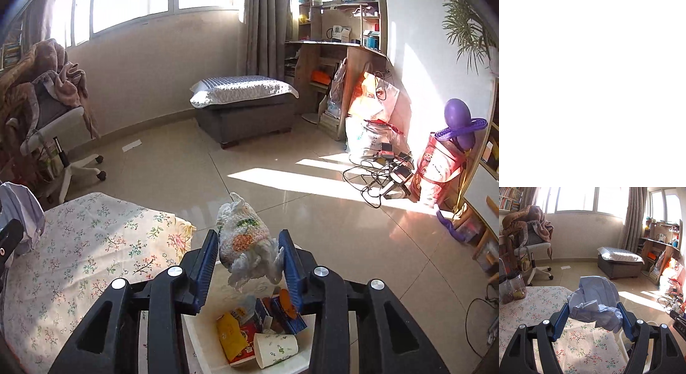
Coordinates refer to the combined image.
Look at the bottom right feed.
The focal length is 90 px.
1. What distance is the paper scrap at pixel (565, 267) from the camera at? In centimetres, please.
151.7
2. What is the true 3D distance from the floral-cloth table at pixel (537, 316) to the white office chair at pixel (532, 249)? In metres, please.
0.771
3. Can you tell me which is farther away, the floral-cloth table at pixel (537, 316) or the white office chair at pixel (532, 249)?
white office chair
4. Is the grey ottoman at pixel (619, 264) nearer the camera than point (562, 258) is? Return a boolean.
true
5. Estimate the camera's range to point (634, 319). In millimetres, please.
76
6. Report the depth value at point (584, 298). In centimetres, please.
11.0
